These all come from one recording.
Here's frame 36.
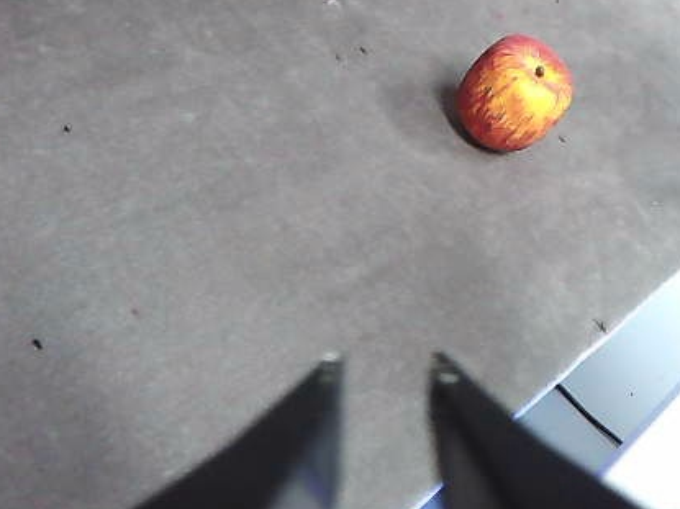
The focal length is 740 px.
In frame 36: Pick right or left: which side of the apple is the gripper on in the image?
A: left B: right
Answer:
A
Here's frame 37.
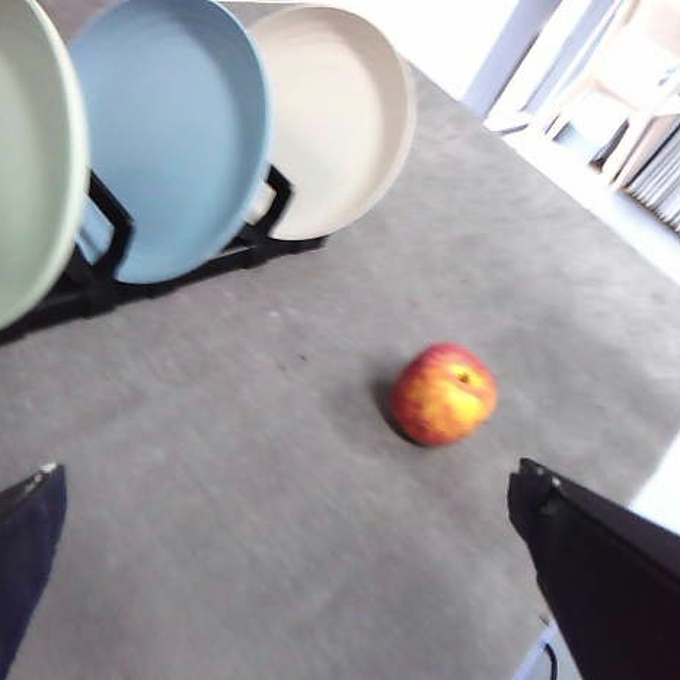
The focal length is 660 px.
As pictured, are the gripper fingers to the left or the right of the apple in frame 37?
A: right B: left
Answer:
B
